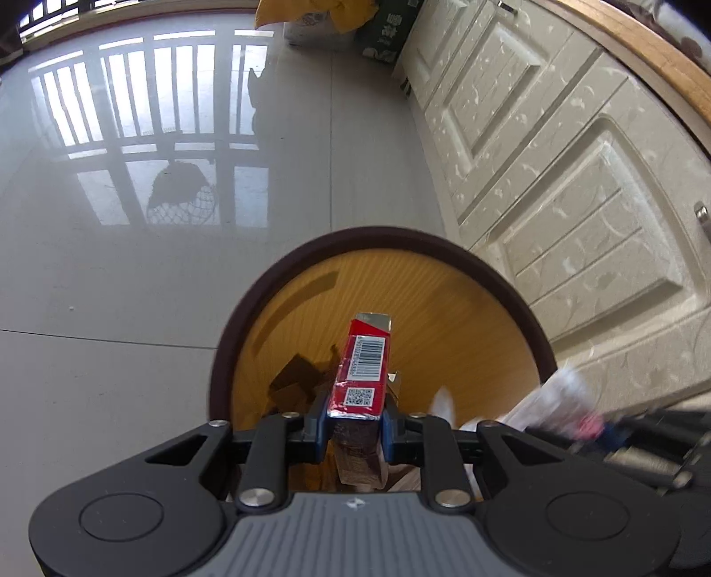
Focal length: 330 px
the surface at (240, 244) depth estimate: 0.492m
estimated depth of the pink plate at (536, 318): pink plate not found
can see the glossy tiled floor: yes
